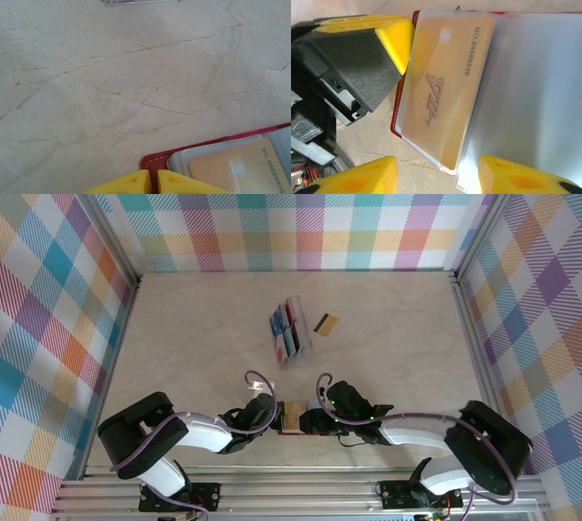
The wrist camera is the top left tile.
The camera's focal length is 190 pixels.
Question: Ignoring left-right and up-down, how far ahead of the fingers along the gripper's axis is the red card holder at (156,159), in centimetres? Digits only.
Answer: 1.1

